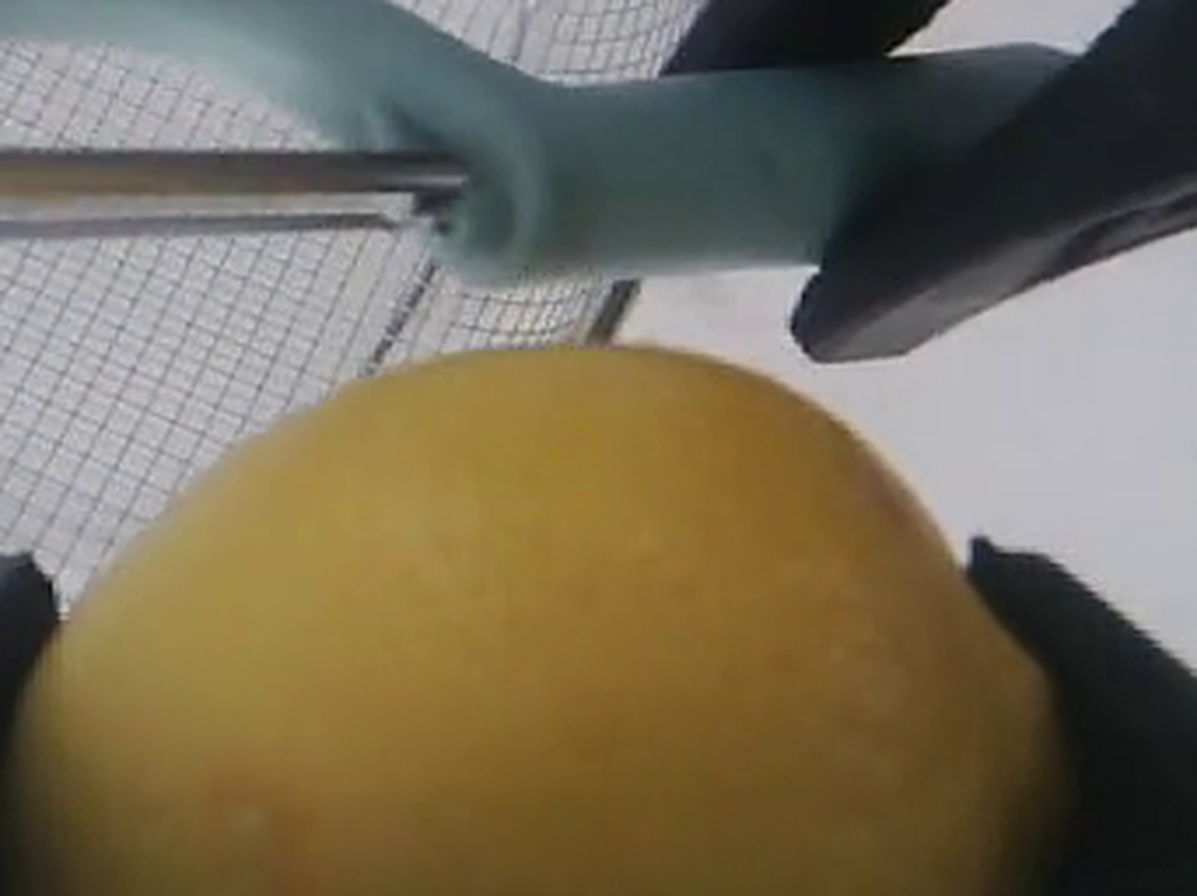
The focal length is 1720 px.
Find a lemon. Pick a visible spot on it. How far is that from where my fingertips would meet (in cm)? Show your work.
Where the fingertips would meet: at (508, 676), depth ≈ 12.0 cm
Lemon: at (547, 750), depth ≈ 8.6 cm
Forward = object depth − fingertip depth = 8.6 − 12.0 = -3.4 cm
Right of the fingertips ≈ 0.1 cm
Down from the fingertips ≈ -0.5 cm
Total distance = √(forward² + right² + down²) = √((-3.4)² + 0.1² + (-0.5)²) = 3.4 cm
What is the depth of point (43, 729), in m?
0.097
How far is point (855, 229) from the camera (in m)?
0.166
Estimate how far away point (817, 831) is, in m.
0.084
